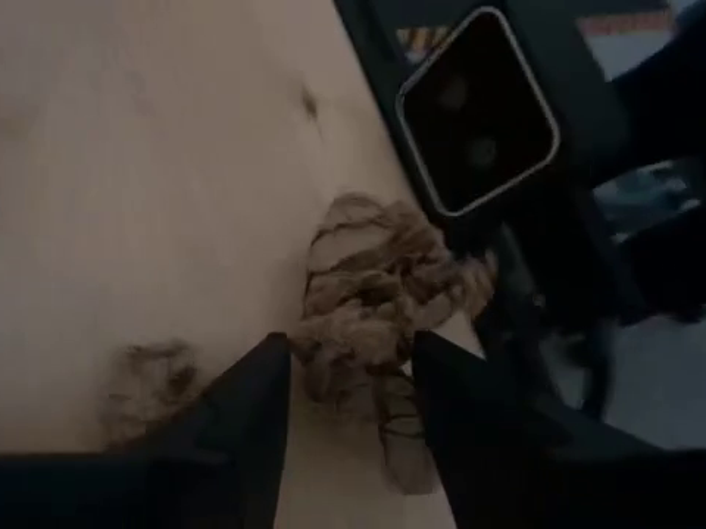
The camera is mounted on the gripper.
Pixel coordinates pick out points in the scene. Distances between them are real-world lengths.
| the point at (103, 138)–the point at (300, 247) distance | 6cm |
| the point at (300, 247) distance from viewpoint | 13cm |
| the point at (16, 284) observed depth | 10cm |
